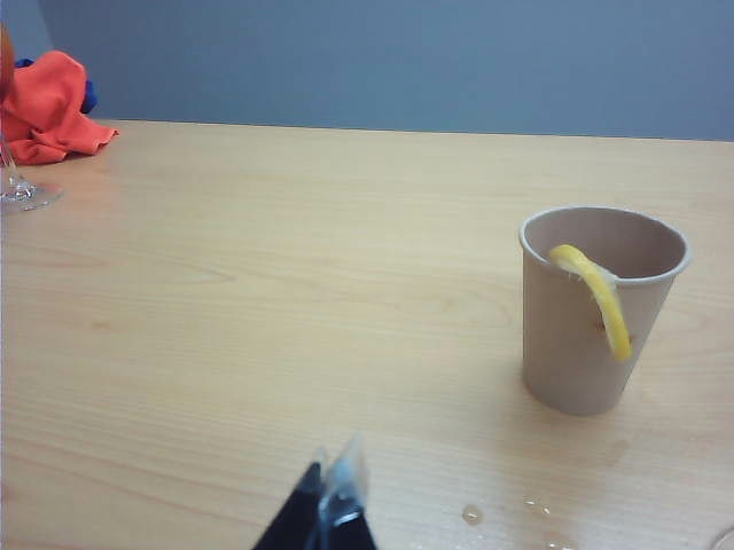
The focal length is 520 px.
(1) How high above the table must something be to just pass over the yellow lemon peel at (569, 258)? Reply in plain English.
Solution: Measured up from the table, the highest point of the yellow lemon peel at (569, 258) is at 108 mm.
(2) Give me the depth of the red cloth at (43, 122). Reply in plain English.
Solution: From where the picture was taken, the red cloth at (43, 122) is about 659 mm away.
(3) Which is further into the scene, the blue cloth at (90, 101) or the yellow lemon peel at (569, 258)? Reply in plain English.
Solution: Of the blue cloth at (90, 101) and the yellow lemon peel at (569, 258), the camera is farther from the blue cloth.
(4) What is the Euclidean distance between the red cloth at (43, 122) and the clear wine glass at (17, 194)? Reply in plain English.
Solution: From the red cloth at (43, 122) to the clear wine glass at (17, 194) it is 154 mm.
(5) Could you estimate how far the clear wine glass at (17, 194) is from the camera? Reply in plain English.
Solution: The distance between the lens and the clear wine glass at (17, 194) is 555 mm.
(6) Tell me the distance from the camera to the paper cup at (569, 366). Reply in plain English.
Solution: The estimated depth of the paper cup at (569, 366) from the camera is 258 mm.
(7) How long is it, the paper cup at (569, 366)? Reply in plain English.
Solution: Along its longest axis, the paper cup at (569, 366) measures 106 mm.
